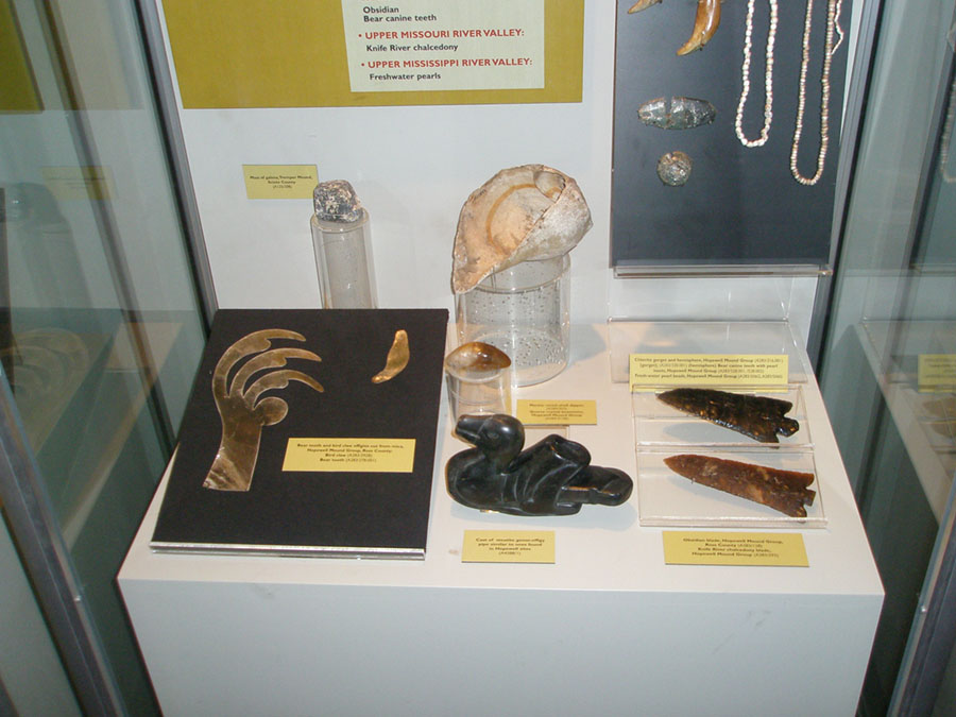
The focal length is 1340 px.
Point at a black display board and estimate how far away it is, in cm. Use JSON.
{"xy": [314, 415], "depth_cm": 194.0}
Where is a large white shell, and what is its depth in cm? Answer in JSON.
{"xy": [516, 222], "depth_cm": 197.7}
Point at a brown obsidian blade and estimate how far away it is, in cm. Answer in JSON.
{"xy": [749, 481], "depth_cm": 186.2}
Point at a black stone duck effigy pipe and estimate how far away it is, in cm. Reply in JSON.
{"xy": [528, 472], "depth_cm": 183.7}
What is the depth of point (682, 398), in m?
1.996
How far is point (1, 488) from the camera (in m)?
1.694
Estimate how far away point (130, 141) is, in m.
1.975
